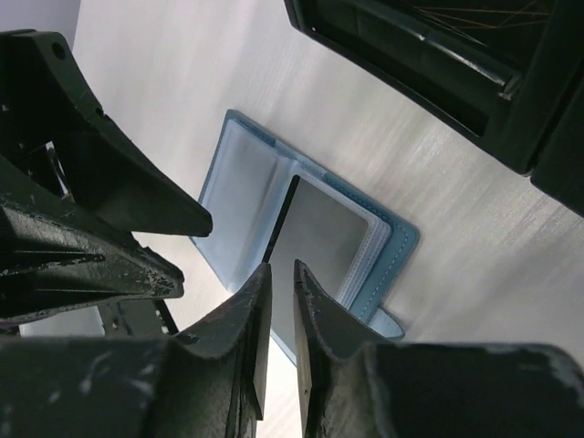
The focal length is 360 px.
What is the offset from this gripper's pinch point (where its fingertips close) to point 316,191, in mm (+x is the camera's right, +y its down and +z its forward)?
(16, -36, 39)

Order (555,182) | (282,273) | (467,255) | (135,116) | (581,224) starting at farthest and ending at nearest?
(135,116), (282,273), (467,255), (581,224), (555,182)

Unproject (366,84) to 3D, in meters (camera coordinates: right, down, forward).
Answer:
(0.035, -0.066, 0.170)

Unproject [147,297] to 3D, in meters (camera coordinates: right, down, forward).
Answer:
(-0.065, 0.034, 0.159)

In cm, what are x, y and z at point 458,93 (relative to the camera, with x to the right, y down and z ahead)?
(5.0, -3.8, 10.6)

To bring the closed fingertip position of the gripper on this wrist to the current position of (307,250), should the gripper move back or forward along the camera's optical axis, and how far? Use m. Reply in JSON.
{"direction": "forward", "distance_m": 0.044}

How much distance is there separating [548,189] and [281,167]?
0.136 meters

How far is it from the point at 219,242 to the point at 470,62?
19.0cm

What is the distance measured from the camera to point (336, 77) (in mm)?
182

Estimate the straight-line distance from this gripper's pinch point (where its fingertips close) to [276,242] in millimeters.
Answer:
62

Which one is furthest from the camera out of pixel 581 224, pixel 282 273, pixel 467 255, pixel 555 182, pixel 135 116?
pixel 135 116

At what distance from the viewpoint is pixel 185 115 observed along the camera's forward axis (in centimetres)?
29.1

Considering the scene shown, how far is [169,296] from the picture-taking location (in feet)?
0.524

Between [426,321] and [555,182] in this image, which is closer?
[555,182]

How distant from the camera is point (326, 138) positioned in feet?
0.615

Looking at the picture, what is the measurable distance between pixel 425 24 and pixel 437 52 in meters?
0.010

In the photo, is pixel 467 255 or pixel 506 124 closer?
pixel 506 124

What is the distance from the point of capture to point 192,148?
0.931ft

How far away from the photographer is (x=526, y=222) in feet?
0.407

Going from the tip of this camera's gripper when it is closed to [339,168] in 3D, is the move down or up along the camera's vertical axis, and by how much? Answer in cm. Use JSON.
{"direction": "up", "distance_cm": 4.7}

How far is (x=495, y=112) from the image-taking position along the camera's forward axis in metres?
0.094

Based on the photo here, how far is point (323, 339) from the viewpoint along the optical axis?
2.93 inches

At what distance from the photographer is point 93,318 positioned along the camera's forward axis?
44.7cm

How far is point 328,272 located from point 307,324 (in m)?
0.098

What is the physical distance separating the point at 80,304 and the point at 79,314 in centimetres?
40.4

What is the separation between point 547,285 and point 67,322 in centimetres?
60.8

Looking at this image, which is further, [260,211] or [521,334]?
[260,211]
